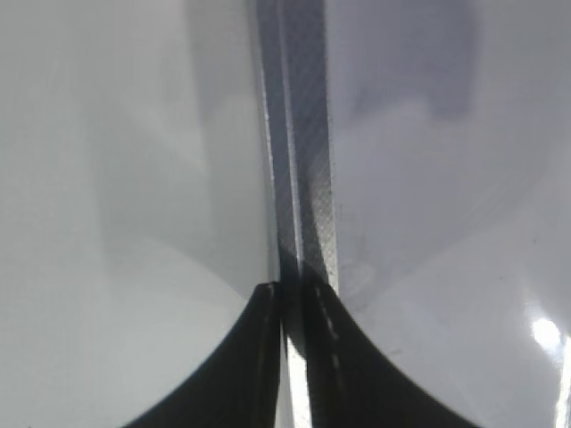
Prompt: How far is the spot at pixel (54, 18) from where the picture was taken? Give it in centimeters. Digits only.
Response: 10.6

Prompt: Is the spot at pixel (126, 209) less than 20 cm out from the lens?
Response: yes

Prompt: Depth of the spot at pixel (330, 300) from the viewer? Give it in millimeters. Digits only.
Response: 104

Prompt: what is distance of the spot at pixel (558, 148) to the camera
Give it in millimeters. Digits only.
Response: 133

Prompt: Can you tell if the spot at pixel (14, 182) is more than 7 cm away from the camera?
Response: yes

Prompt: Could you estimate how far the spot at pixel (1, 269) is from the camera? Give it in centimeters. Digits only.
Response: 12.1

